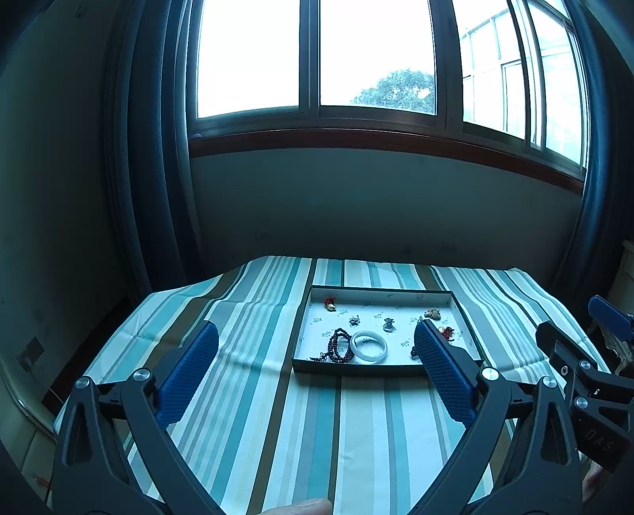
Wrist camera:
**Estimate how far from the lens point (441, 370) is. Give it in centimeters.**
8.2

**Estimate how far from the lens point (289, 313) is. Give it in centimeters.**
50.2

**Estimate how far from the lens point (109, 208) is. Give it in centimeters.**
66.3

